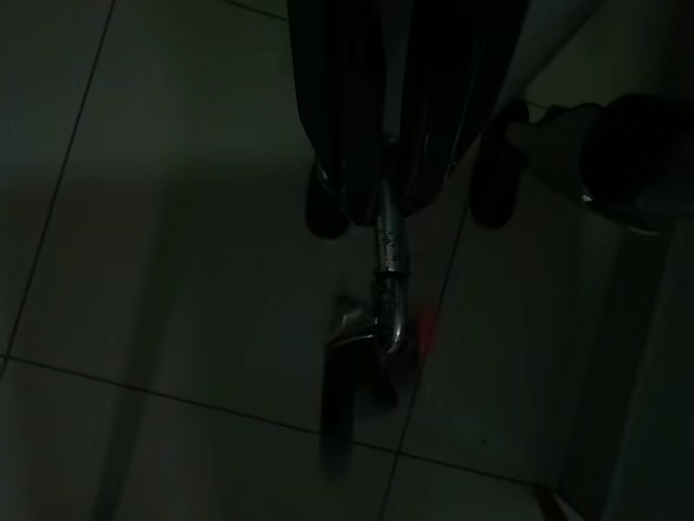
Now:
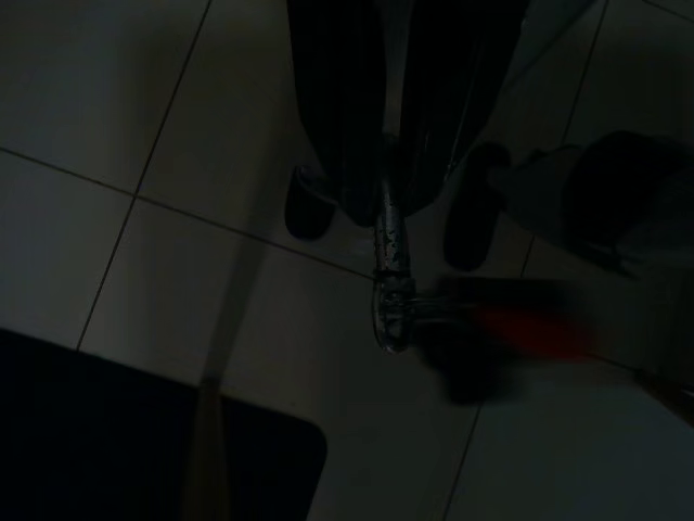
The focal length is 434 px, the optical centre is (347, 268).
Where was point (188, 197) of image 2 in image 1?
[63, 351]
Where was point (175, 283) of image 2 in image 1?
[57, 437]
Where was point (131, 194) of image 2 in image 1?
[3, 356]
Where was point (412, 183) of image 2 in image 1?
on the gripper
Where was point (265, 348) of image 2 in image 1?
[152, 491]
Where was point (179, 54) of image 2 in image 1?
[41, 211]
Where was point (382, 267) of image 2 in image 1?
on the gripper
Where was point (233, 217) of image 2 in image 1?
[110, 368]
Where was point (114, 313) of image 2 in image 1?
out of view
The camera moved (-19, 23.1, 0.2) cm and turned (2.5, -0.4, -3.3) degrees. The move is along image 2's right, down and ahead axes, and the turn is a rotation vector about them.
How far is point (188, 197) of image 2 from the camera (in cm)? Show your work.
In image 1: (63, 351)
Lens distortion: small
With the camera's turn undone = (63, 351) rotated by (-2.5, 0.4, 3.3) degrees = (60, 354)
Parallax in y = 354 - 197 = 157 px
Pixels from centre = 354 - 268 = 86 px
Depth = (focal length * move down - pixels from centre * move ahead) / parallax = (434 * 23.1 - 86 * 0.2) / 157 = (10025.4 - 17.2) / 157 = 10008.2 / 157 = 63.7 cm
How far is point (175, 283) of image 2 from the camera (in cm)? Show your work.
In image 1: (57, 437)
Lens distortion: small
With the camera's turn undone = (57, 437) rotated by (-2.5, 0.4, 3.3) degrees = (47, 441)
Parallax in y = 441 - 283 = 158 px
Pixels from centre = 441 - 268 = 173 px
Depth = (focal length * move down - pixels from centre * move ahead) / parallax = (434 * 23.1 - 173 * 0.2) / 158 = (10025.4 - 34.6) / 158 = 9990.8 / 158 = 63.2 cm
